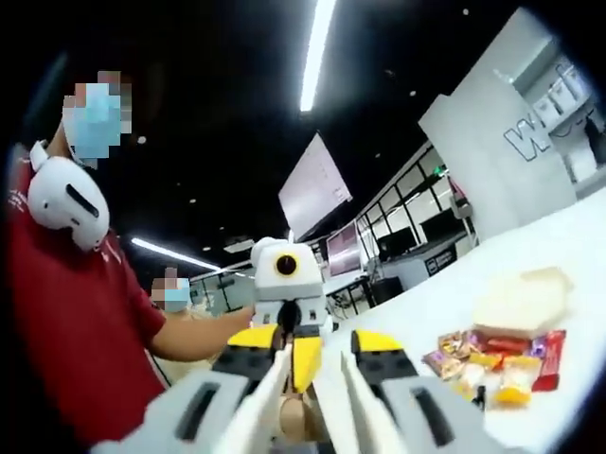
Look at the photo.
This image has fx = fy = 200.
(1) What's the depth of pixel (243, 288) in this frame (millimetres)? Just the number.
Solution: 4690
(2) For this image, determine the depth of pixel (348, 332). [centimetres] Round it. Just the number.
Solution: 54
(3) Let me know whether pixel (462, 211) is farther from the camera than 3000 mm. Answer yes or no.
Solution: no
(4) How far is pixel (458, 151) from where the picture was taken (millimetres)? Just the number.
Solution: 1945
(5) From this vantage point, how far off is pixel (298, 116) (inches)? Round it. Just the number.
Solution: 80
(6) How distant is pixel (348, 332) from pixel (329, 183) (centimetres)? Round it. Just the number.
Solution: 60
